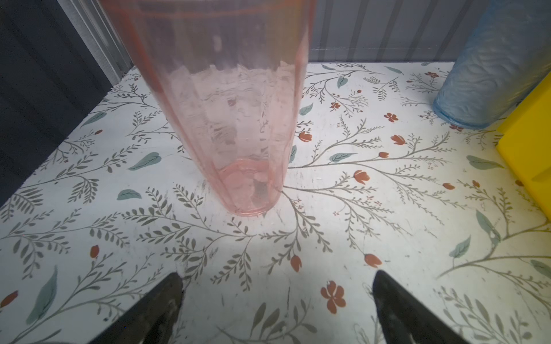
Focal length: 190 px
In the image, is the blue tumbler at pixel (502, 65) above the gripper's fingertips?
yes
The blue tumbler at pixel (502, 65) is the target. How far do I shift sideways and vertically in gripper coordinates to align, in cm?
21.8 right, then 9.1 up
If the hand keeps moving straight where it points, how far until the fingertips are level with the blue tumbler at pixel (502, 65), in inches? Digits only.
5.6
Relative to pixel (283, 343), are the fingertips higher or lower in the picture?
higher
